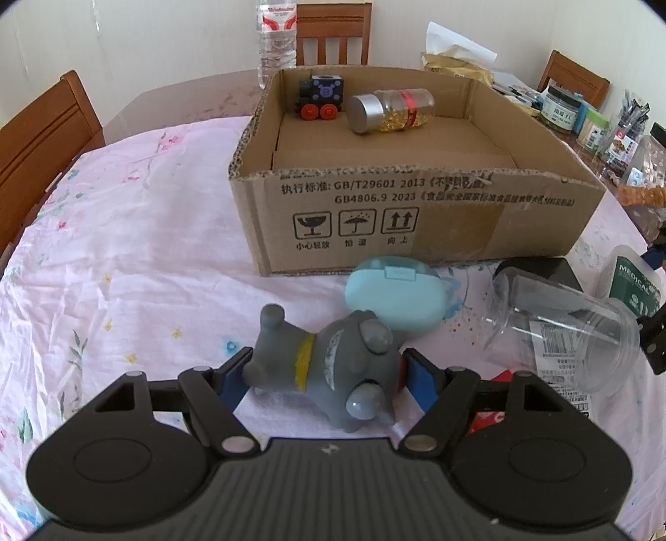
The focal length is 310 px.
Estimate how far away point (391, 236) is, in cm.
17.5
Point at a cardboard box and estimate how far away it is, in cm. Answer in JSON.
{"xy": [416, 217], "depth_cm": 16.3}
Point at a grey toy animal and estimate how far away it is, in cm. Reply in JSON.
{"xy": [329, 371], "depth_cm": 11.9}
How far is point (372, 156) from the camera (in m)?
0.251
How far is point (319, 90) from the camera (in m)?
0.287
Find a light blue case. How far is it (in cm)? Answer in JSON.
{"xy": [396, 294], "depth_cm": 16.5}
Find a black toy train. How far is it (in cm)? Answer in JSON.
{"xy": [321, 98], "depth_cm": 29.4}
